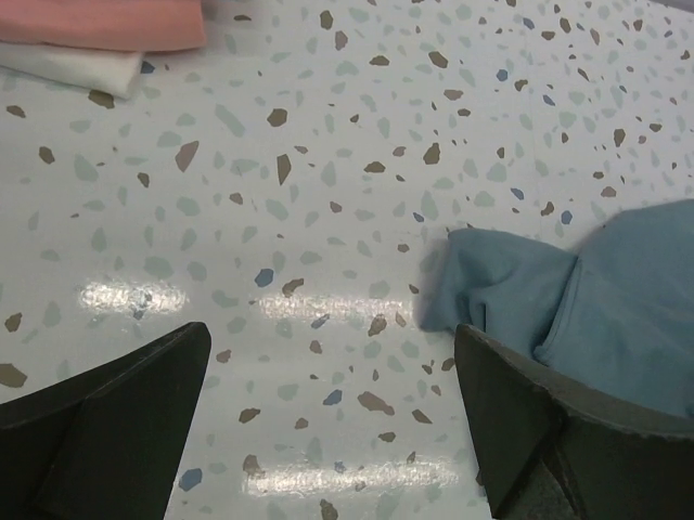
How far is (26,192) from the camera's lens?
11.31 inches

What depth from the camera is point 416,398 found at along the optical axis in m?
0.331

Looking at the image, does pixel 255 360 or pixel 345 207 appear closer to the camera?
pixel 255 360

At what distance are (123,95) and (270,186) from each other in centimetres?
12.6

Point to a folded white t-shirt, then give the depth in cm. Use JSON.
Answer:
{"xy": [77, 66], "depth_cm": 29.5}

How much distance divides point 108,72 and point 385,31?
0.791 ft

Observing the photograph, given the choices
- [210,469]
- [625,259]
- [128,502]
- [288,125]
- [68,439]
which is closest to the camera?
[68,439]

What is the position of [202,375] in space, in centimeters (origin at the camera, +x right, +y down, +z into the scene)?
(-5.1, 3.7, 14.1)

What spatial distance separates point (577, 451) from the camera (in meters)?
0.069

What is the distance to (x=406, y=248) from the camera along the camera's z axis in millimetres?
355

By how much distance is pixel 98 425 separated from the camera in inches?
3.24

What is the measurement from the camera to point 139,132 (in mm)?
316

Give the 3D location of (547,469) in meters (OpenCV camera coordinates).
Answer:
(0.037, 0.039, 0.080)

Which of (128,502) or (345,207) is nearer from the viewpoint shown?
(128,502)

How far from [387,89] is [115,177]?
9.40 inches

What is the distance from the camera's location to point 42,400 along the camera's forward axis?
0.262ft

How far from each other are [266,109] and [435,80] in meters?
0.166

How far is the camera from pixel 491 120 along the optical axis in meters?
0.409
